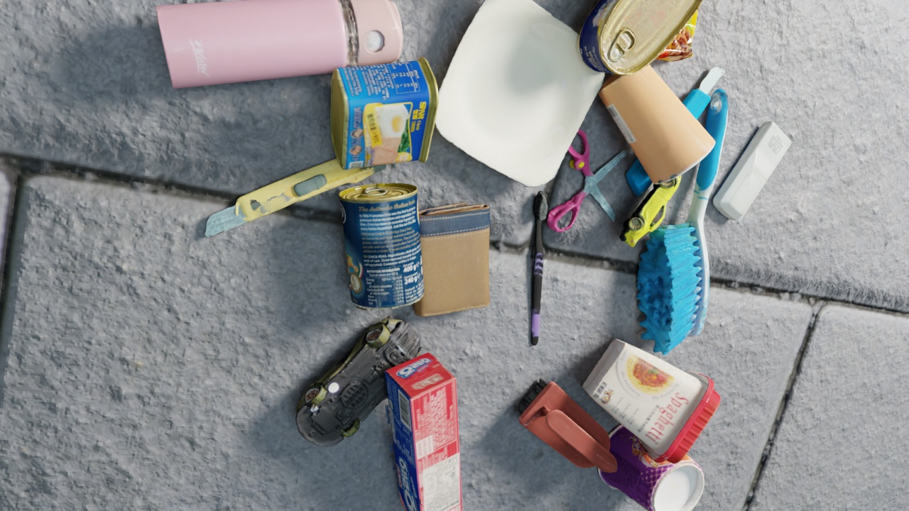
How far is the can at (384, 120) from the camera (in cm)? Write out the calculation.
Edges: (384, 63), (383, 165)
Actual span across the line of sight ≈ 9.3 cm
Span in pixels = √((384 − 383)² + (165 − 63)²) = 102 px
Focal length ≈ 650 px
Distance from the camera = focal length × actual span / span in pixels = 650 × 9.3 / 102 = 59.3 cm
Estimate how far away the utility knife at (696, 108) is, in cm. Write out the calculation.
Edges: (719, 68), (630, 189)
Actual span across the line of sight ≈ 17.7 cm
Span in pixels = √((719 − 630)² + (189 − 68)²) = 150 px
Distance from the camera = focal length × actual span / span in pixels = 650 × 17.7 / 150 = 76.7 cm
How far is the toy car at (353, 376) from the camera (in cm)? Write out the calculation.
Edges: (302, 437), (412, 328)
Actual span across the line of sight ≈ 16.2 cm
Span in pixels = √((412 − 302)² + (437 − 328)²) = 155 px
Distance from the camera = focal length × actual span / span in pixels = 650 × 16.2 / 155 = 67.9 cm
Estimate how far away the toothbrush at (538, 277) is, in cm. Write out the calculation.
Edges: (541, 190), (535, 345)
Actual span across the line of sight ≈ 17.8 cm
Span in pixels = √((541 − 535)² + (345 − 190)²) = 155 px
Distance from the camera = focal length × actual span / span in pixels = 650 × 17.8 / 155 = 74.6 cm
